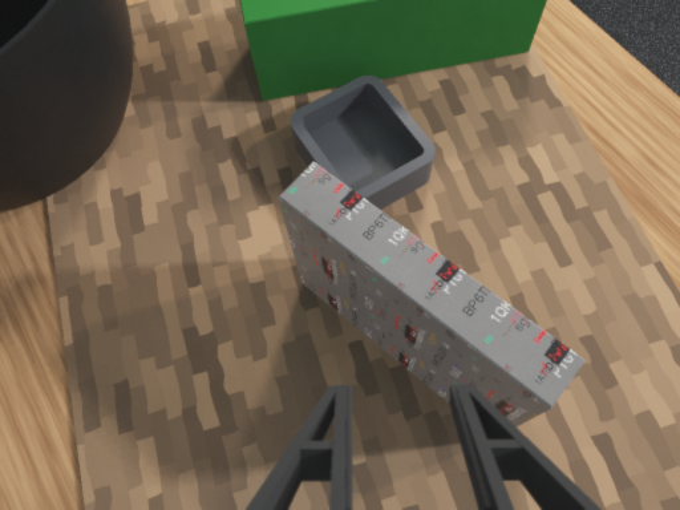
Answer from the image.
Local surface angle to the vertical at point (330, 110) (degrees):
1°
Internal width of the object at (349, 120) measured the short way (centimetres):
5.4 centimetres
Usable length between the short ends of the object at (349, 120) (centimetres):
6.5 centimetres
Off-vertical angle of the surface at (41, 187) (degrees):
24°
